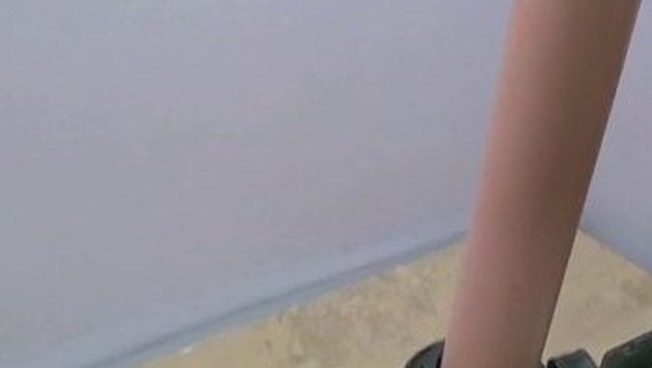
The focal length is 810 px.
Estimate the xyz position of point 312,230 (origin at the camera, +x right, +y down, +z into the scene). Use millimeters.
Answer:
(-8, 40, 692)

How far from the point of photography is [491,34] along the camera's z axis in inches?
28.54

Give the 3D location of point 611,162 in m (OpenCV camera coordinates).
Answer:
(0.292, -0.023, 0.796)

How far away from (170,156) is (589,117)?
48.2 cm

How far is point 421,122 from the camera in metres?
0.717

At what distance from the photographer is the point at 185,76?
56.7cm

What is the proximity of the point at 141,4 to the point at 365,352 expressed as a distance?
0.940 ft

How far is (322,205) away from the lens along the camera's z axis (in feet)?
2.250

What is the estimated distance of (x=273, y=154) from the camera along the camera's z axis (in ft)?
2.086

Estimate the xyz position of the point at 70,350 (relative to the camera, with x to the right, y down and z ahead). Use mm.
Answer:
(-174, 117, 593)

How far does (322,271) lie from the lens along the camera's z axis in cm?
70.9

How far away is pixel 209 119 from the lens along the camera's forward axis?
1.941ft

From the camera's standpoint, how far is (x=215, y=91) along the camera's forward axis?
58.5 cm

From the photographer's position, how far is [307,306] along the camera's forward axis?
2.173 ft

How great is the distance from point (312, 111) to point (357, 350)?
186mm

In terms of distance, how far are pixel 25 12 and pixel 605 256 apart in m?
0.535

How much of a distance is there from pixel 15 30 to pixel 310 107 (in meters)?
0.216
